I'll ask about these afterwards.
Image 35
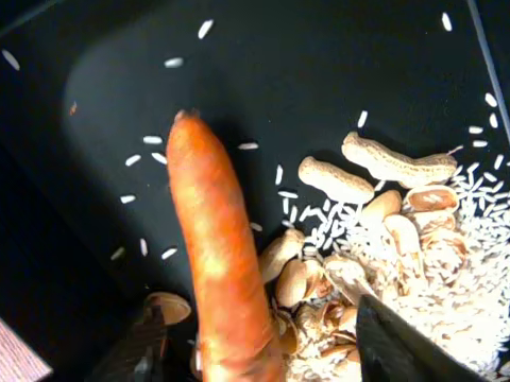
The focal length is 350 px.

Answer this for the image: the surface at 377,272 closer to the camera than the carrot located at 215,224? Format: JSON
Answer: {"value": false}
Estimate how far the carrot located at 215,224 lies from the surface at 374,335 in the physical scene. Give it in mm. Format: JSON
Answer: {"value_mm": 55}
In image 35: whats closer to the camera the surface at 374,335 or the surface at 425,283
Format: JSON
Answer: {"value": "surface at 374,335"}
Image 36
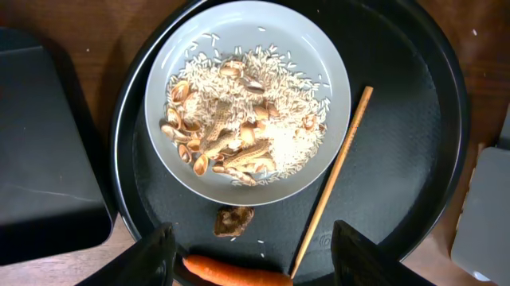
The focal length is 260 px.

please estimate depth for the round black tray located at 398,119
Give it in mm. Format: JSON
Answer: {"value_mm": 275}
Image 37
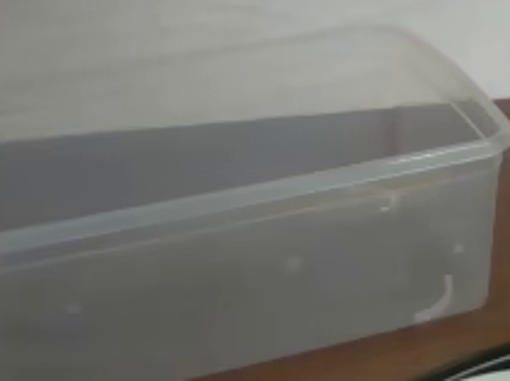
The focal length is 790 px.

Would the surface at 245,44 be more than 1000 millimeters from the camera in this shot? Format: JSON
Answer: {"value": false}
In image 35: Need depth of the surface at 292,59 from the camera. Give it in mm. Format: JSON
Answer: {"value_mm": 120}
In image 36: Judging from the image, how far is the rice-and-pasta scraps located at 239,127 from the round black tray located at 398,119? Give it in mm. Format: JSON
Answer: {"value_mm": 174}
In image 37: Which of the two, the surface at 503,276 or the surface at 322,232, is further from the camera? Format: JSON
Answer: {"value": "surface at 503,276"}
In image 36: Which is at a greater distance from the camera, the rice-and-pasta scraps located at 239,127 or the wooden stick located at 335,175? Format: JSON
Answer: {"value": "wooden stick"}
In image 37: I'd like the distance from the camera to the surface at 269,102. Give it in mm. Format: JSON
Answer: {"value_mm": 490}
